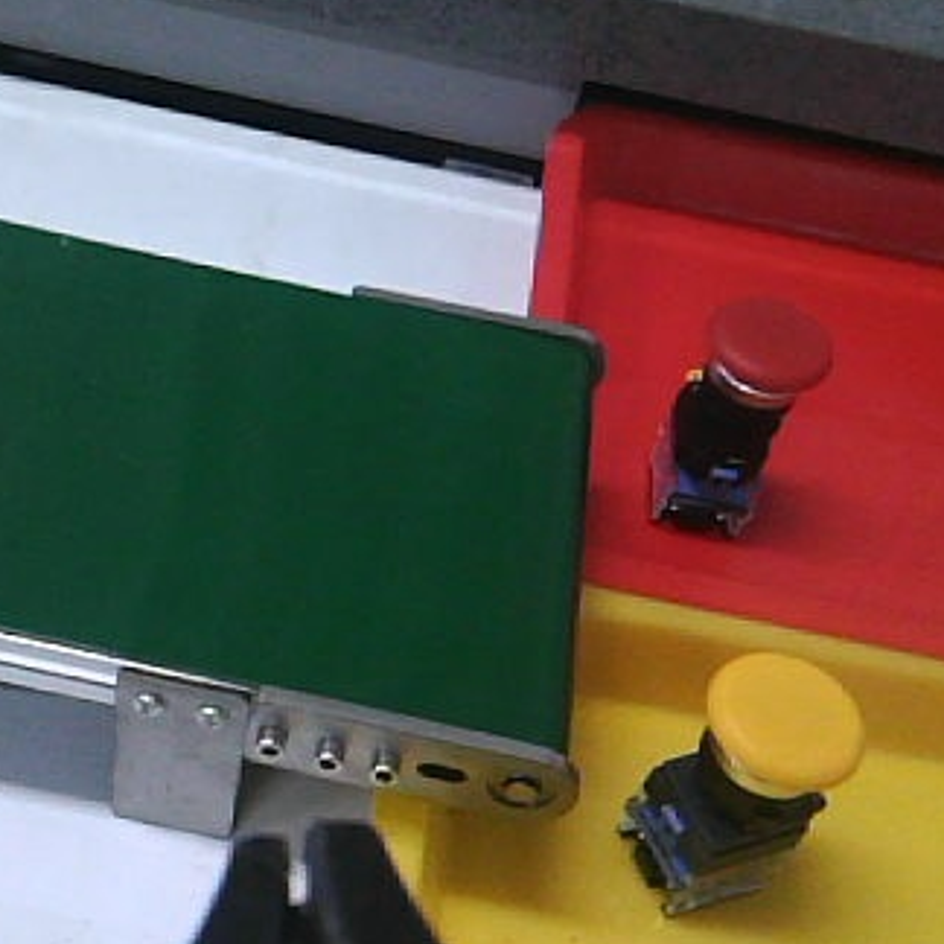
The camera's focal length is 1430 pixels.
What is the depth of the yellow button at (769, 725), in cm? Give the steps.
True span ~ 3.6 cm
Edge pixels: (715, 739), (854, 704)
Span in pixels = sqrt((854 - 715)**2 + (739 - 704)**2) = 143 px
Distance = focal length * true span / span in pixels = 1430 * 3.6 / 143 = 36.0 cm
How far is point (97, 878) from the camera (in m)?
0.38
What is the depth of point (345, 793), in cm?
40.6
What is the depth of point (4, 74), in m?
0.61
